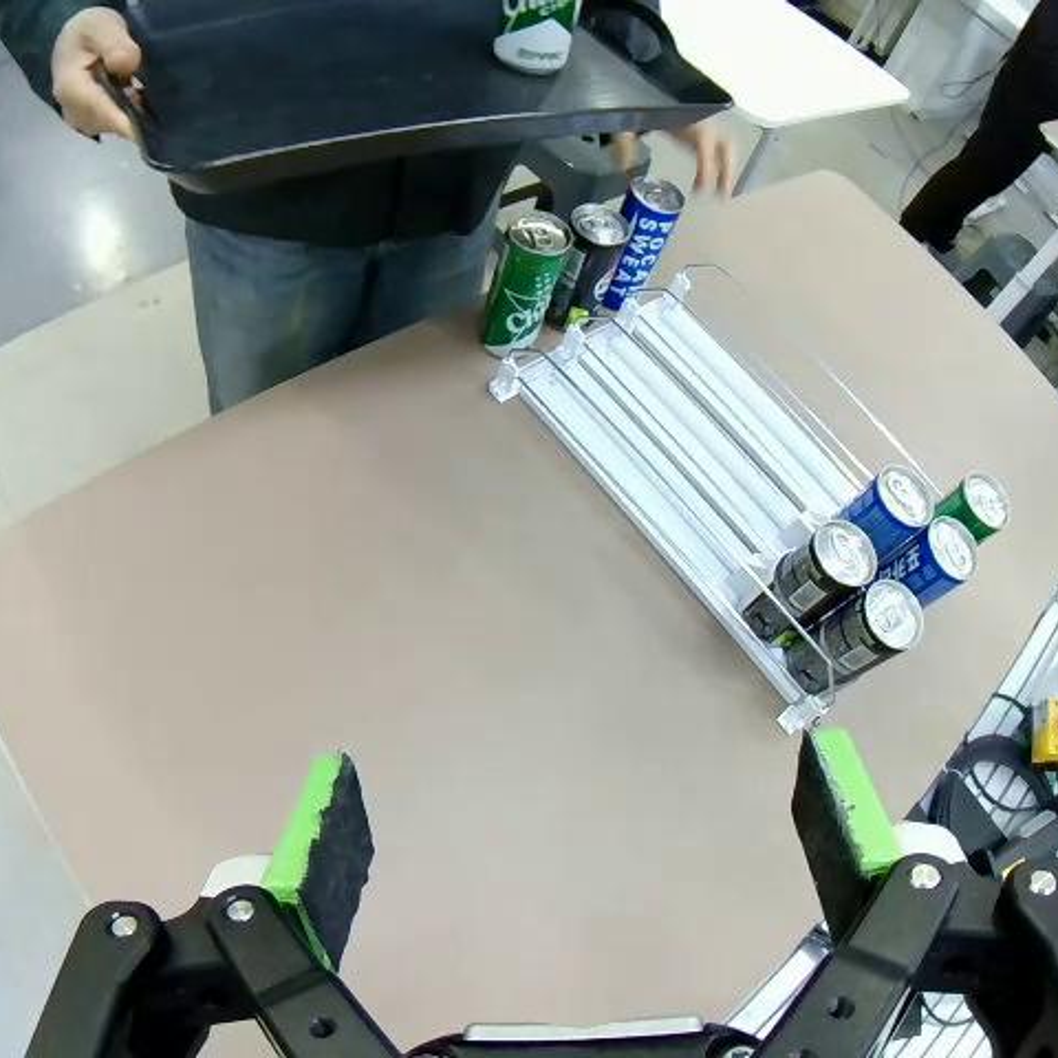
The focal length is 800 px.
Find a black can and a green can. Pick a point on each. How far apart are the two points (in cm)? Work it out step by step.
Black can: pixel (836, 560), depth ≈ 52.1 cm
Green can: pixel (536, 236), depth ≈ 59.5 cm
Offset in the image plane ≈ 32.4 cm
Depth offset = 59.5 - 52.1 = 7.4 cm
Straight-line distance = √(offset in the image plane² + depth offset²) = √(32.4² + 7.4²) = 33.2 cm
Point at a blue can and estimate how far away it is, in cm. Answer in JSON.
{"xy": [655, 203], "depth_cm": 64.6}
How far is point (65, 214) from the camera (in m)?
1.759
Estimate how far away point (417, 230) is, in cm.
69.3
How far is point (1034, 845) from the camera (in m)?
0.703
